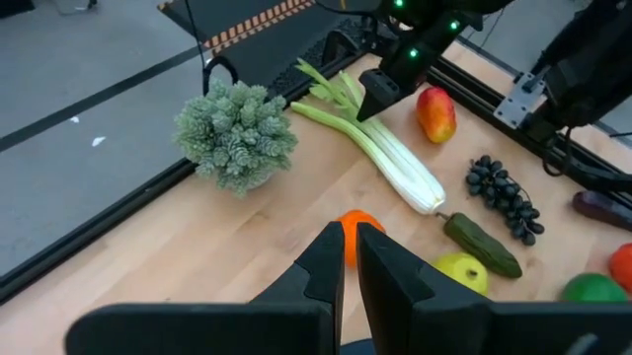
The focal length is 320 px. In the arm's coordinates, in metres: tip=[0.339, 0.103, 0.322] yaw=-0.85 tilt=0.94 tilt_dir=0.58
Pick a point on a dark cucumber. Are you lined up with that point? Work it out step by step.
Dark cucumber: at (461, 230)
Spot straight below the gripper: (276, 345)
Error right in the picture ≈ 0.257 m
Error up in the picture ≈ 0.151 m
Picture right, in the arm's axes = (cos(yaw), sin(yaw)) = (cos(-0.85), sin(-0.85)) = (0.660, -0.751)
Picture up, in the arm's axes = (-sin(yaw), cos(yaw)) = (0.751, 0.660)
Move = error right × picture right + error up × picture up = 0.257 × (0.660, -0.751) + 0.151 × (0.751, 0.660) = (0.283, -0.093) m
Goal = tip + move = (0.339, 0.103) + (0.283, -0.093) = (0.622, 0.010) m
Distance to move = √(0.283² + (-0.093)²) = 0.298 m
Lined up (within 0.02 m)? 0.298 ≥ 0.02, so no
